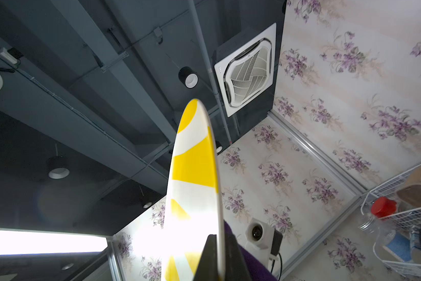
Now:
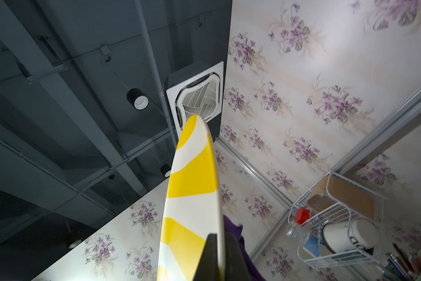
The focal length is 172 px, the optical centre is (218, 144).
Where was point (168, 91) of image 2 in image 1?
[216, 66]
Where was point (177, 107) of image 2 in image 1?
[225, 83]
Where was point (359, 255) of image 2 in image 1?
out of view
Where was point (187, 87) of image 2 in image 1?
[235, 59]
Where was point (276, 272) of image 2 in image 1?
[340, 265]
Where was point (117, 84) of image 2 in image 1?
[170, 65]
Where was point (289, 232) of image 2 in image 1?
[365, 226]
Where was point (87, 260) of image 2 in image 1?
[154, 223]
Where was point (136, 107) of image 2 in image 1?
[187, 85]
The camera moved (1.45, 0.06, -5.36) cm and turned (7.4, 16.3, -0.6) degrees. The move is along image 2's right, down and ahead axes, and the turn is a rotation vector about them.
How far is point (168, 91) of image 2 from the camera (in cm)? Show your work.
Same point in image 1: (216, 66)
Lens distortion: small, but non-square pixels can throw off triangulation
Depth ≈ 210.3 cm
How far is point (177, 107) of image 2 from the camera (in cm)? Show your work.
Same point in image 1: (225, 83)
Lens distortion: small
Without the rotation = (225, 83) rotated by (-7.4, -16.3, 0.6) degrees = (176, 106)
Shift in x = 176 - 177 = -1 px, too small to triangulate
Depth ≈ 232.1 cm
